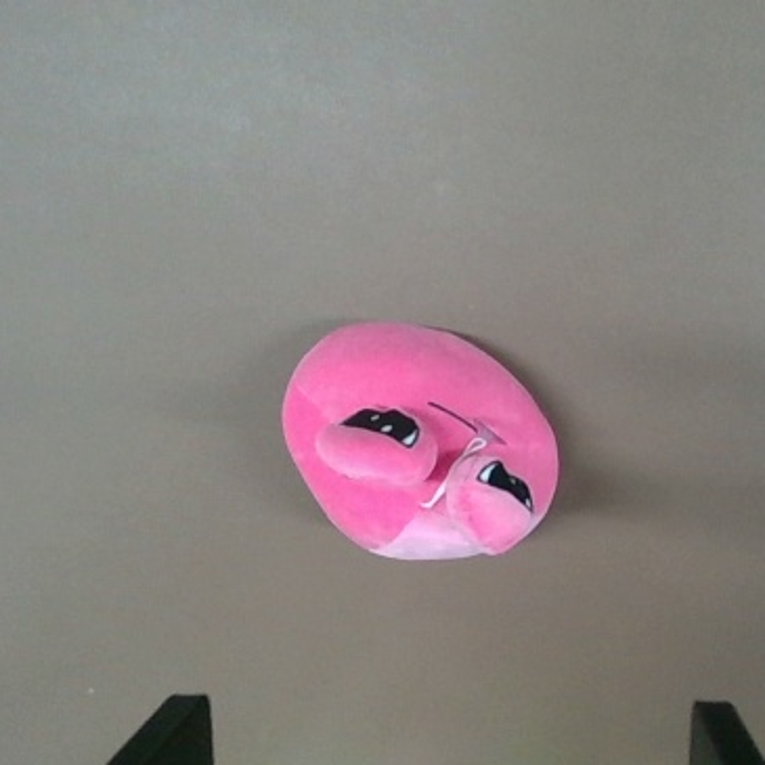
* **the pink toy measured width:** 17.0 cm
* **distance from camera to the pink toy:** 42.6 cm
